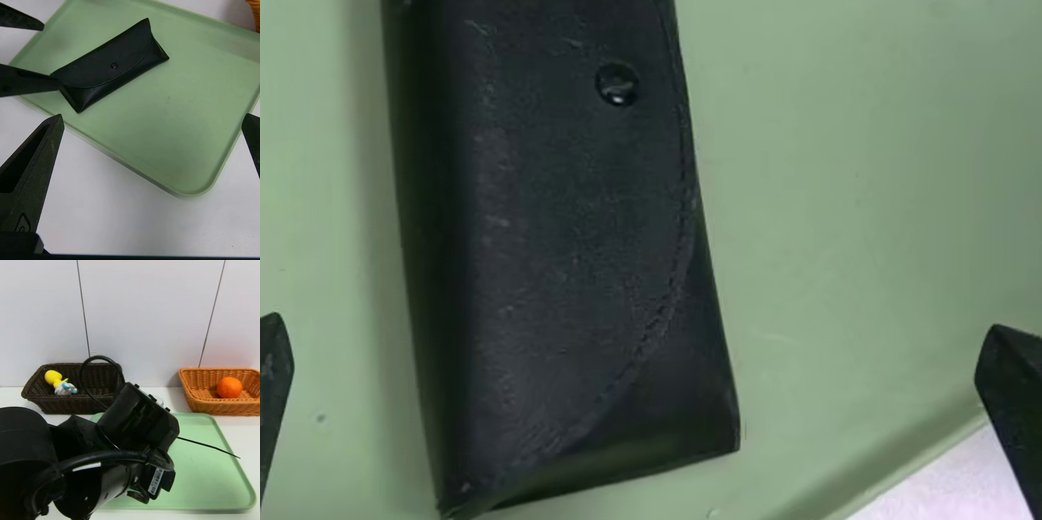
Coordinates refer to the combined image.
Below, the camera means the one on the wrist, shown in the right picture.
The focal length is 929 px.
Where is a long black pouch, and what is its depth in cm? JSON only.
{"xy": [546, 174], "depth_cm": 19.2}
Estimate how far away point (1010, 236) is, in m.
0.23
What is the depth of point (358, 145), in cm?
23.2
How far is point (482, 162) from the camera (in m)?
0.19
